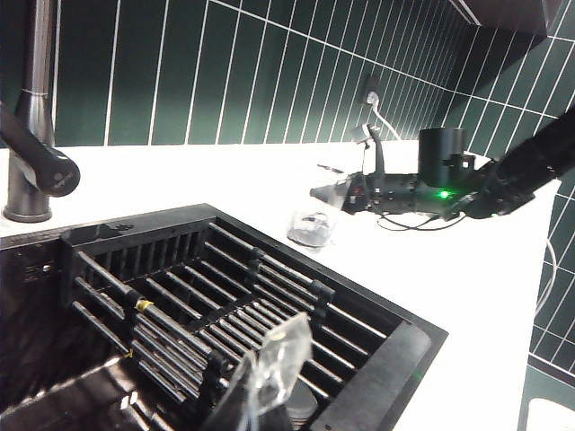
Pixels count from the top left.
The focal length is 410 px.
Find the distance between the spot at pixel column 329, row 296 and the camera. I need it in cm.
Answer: approx. 49.2 centimetres
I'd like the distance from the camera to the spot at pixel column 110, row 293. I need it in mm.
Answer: approx. 481 millimetres
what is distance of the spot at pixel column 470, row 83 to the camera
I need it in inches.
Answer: approx. 74.1 inches
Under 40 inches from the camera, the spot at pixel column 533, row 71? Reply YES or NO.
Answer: NO
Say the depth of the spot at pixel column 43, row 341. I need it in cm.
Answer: approx. 46.7 centimetres
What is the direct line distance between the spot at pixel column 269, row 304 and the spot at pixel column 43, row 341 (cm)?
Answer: approx. 26.4 centimetres
